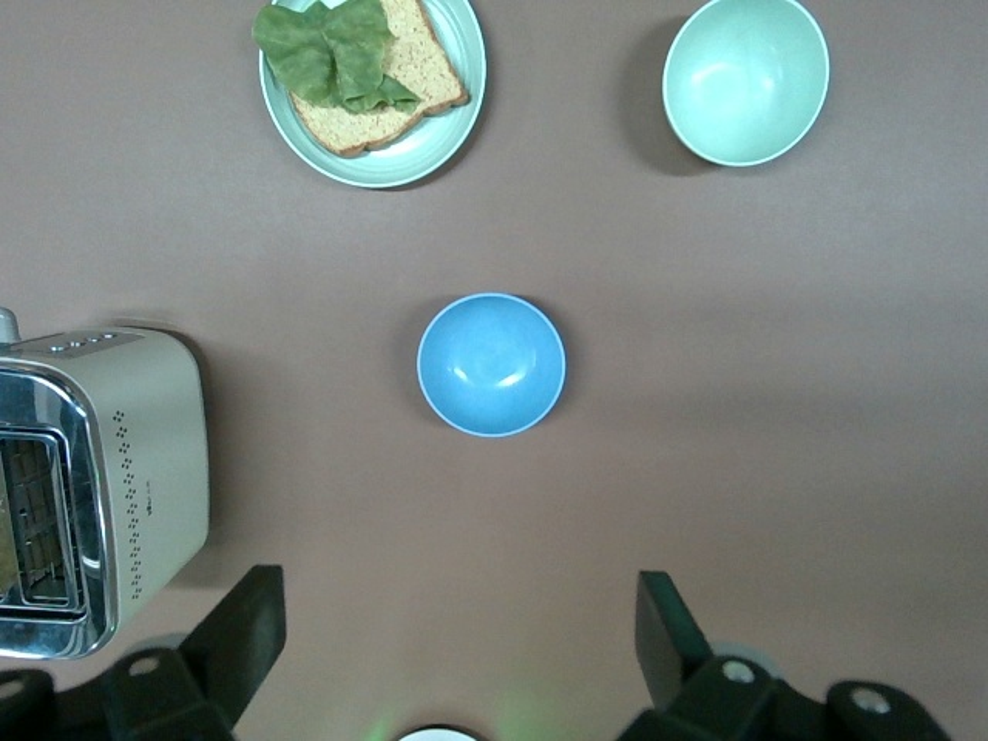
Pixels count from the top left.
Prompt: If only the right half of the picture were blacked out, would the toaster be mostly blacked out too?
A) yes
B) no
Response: B)

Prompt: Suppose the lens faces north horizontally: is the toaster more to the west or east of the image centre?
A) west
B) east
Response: A)

